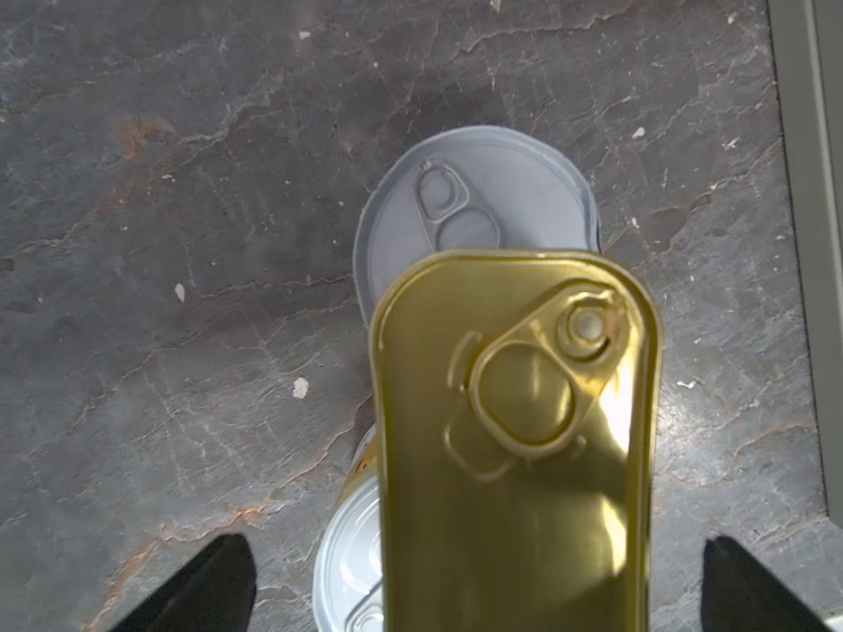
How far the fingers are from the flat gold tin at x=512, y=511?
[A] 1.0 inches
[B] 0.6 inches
B
